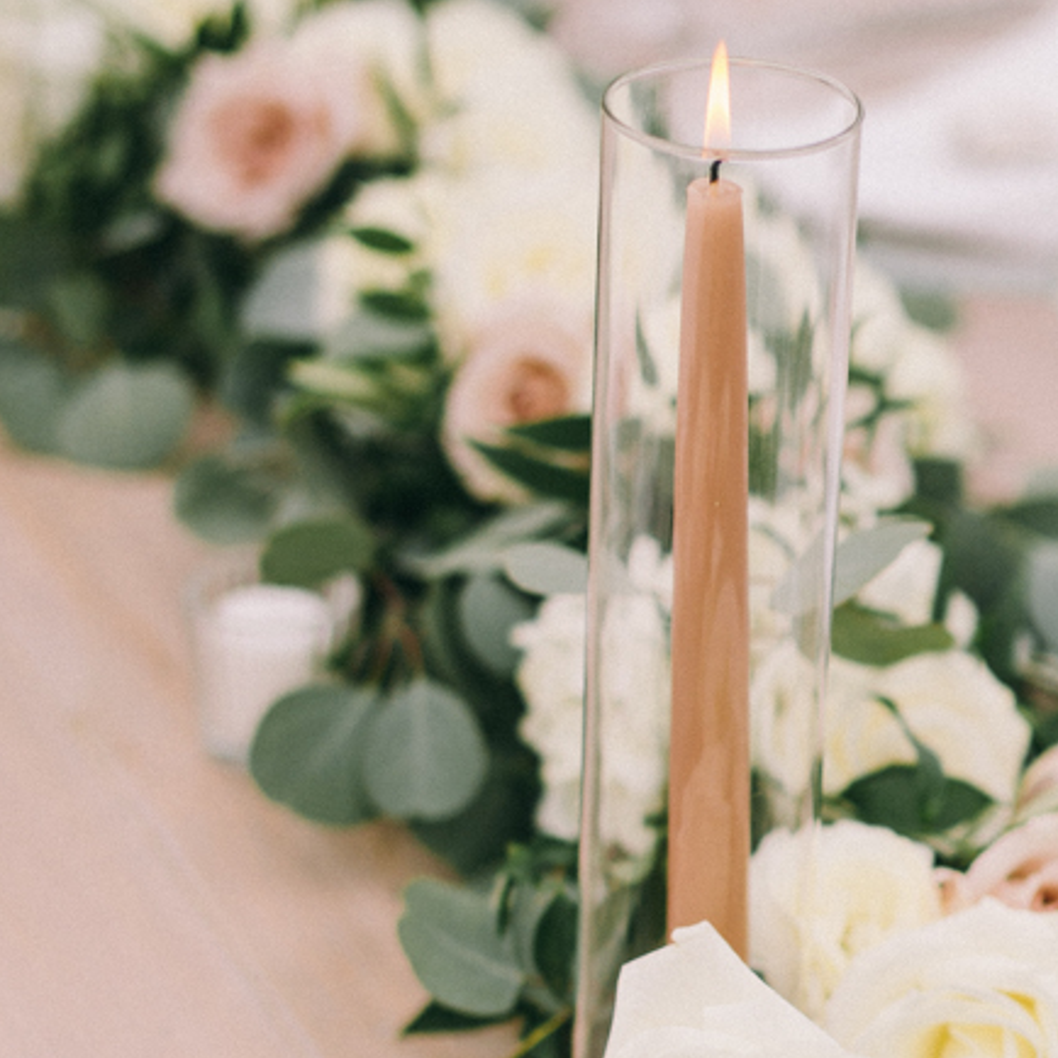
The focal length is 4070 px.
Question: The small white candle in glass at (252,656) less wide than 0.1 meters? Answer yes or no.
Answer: Yes

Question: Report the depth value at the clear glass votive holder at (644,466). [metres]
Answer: Approximately 0.964 meters

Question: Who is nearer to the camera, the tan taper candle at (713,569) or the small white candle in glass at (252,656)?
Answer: The tan taper candle

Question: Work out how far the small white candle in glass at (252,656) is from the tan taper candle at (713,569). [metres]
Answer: Approximately 0.344 meters

